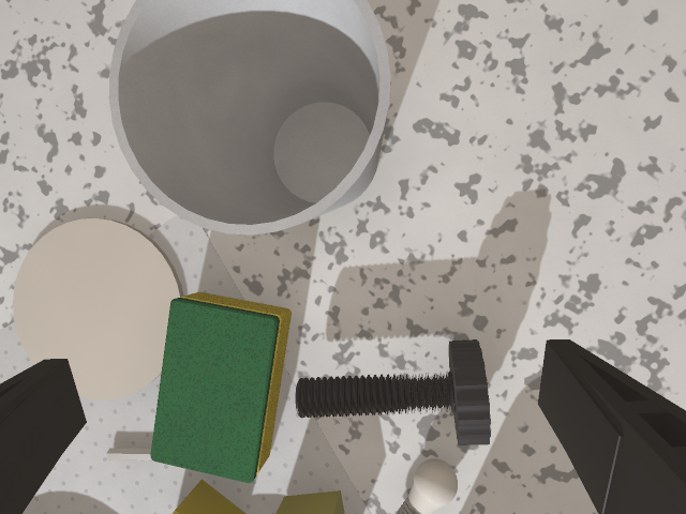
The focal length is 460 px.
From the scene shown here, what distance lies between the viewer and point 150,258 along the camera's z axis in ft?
0.854

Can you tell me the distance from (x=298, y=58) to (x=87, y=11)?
0.499ft

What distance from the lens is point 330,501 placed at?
24.3 centimetres

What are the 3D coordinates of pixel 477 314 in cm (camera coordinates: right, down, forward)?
(7.1, 3.0, 23.7)

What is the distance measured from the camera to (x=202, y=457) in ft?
0.771

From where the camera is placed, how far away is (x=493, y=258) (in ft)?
0.768

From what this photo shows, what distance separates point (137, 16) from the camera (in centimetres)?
13.7

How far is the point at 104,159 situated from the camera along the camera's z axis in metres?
0.266

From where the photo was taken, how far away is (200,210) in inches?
5.66

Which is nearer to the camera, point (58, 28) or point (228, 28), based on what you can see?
point (228, 28)

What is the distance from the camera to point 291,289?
0.829ft

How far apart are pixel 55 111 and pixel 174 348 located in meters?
0.156

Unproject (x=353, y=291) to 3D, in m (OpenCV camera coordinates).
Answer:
(0.006, 0.019, 0.247)

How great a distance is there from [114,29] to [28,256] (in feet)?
0.455

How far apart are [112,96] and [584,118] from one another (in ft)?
0.683

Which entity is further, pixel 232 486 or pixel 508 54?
pixel 232 486

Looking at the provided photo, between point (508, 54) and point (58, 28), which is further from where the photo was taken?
point (58, 28)
